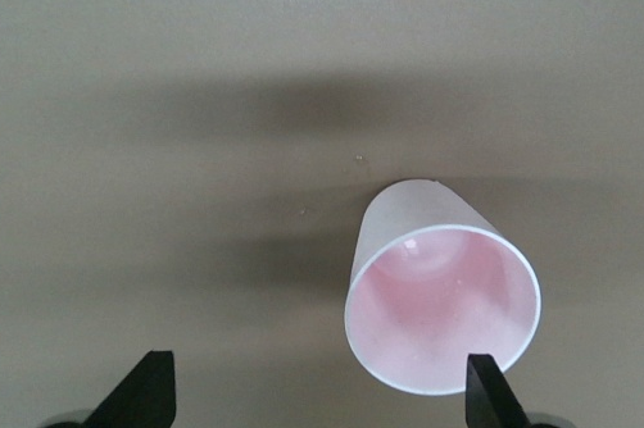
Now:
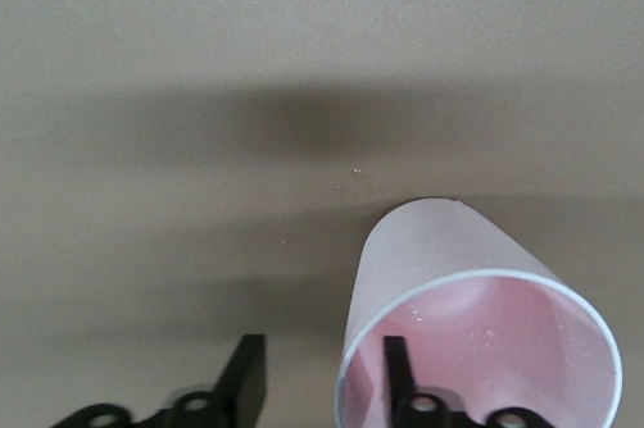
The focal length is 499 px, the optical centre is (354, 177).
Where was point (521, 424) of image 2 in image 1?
on the gripper
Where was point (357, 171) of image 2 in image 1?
[359, 156]
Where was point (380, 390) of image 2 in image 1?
[375, 318]
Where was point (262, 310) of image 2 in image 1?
[282, 264]
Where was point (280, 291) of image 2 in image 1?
[296, 249]
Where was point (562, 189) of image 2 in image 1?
[517, 173]
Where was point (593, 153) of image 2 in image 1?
[541, 146]
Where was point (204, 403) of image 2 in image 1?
on the gripper
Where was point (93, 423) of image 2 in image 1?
on the gripper
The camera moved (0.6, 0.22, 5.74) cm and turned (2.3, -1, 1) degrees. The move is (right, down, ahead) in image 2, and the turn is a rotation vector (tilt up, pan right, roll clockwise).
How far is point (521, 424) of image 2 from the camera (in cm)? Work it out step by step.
In image 1: it moves with the camera, so can't triangulate
Depth ≈ 10.6 cm
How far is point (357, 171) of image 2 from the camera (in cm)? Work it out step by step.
In image 1: (359, 156)
Lens distortion: small
Corrected for the turn = (359, 156) rotated by (-2.3, 1, -1) degrees = (368, 176)
Shift in x = 368 - 357 = 11 px
Pixels from centre = 368 - 354 = 14 px
Depth = (focal length · move right - pixels from centre · move ahead) / shift = (499 · 0.6 - 14 · 5.74) / 11 = (299.4 - 80.36) / 11 = 219.04 / 11 = 19.9 cm
